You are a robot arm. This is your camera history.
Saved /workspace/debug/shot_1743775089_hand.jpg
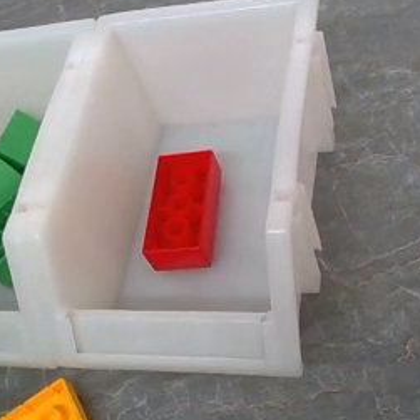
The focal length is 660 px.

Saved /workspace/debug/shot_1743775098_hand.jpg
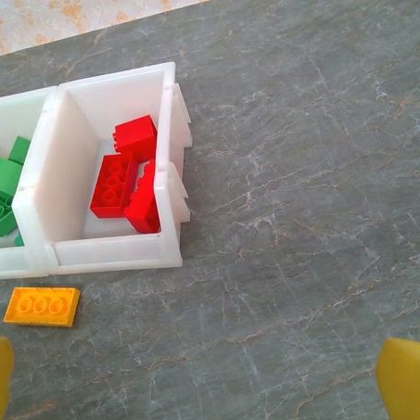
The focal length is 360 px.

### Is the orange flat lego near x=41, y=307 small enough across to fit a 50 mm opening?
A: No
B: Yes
B

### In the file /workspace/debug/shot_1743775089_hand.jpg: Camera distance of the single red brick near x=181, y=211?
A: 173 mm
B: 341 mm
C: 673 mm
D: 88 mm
B

